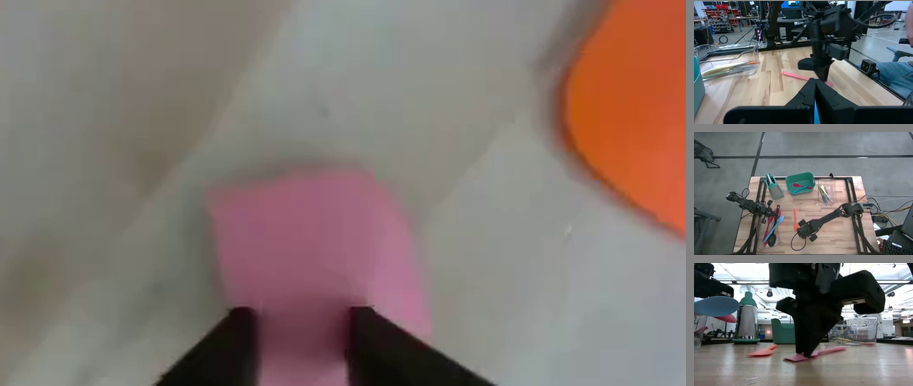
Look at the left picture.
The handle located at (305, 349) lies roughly 0.01 m from the fingertips.
